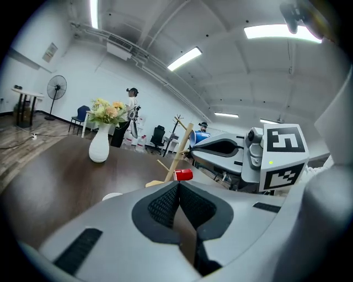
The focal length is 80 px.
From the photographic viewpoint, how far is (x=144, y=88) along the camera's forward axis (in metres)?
2.747

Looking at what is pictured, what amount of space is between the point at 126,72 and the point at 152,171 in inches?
137.10

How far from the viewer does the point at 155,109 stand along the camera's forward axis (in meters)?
3.225

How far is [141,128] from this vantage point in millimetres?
3015

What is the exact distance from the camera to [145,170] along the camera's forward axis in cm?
45.9

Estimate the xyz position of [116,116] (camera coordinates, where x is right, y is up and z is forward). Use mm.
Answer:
(-269, 107, 321)

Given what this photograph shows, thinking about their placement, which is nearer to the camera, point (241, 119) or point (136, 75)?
point (136, 75)

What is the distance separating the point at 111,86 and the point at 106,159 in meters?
3.130

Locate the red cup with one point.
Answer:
(183, 175)

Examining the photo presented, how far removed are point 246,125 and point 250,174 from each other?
197.63 inches

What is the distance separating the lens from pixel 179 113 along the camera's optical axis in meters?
3.992

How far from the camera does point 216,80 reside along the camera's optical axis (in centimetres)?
269.0

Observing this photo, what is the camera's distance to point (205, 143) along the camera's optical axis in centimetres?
16.5

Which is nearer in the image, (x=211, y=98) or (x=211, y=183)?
(x=211, y=183)

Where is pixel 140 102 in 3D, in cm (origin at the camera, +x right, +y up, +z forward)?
(-135.5, 142.9, 282.2)

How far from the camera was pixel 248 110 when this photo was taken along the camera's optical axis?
3.220 metres

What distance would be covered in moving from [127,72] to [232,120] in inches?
213.86

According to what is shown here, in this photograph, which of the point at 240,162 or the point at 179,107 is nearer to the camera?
the point at 240,162
